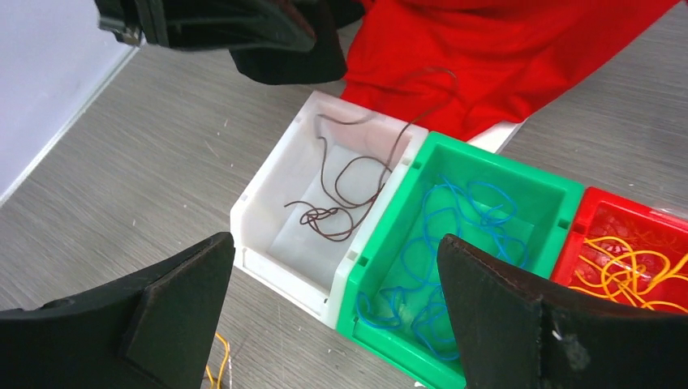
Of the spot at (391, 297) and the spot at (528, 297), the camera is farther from the spot at (391, 297).
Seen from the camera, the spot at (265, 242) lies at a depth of 14.0 inches.
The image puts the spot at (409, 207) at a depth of 11.7 inches.
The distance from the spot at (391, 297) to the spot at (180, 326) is 9.6 inches.
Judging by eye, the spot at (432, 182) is 13.3 inches from the camera.
